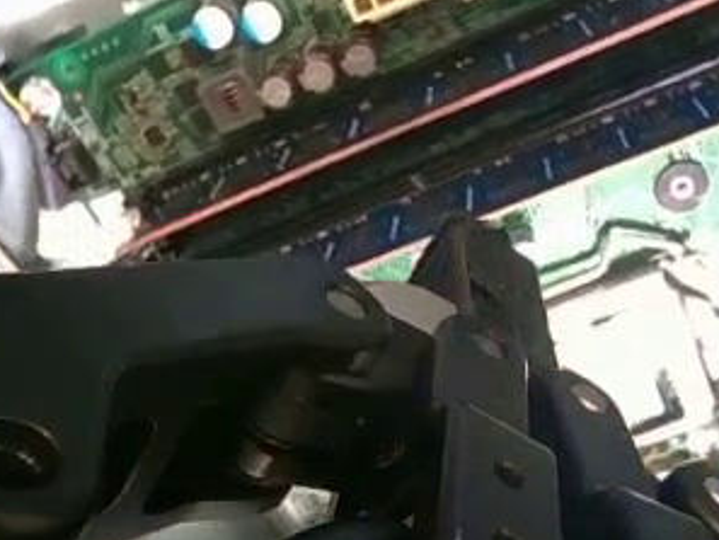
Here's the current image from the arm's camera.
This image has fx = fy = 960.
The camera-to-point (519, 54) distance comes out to 7.0 in.
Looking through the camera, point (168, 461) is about 4.0 in away.
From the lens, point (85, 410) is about 3.0 in away.
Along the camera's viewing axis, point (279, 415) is 4.2 in out.
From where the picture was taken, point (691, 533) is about 3.6 in away.
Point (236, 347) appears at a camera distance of 3.8 in.
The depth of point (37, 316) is 3.3 in.
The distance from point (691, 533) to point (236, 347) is 1.9 in.
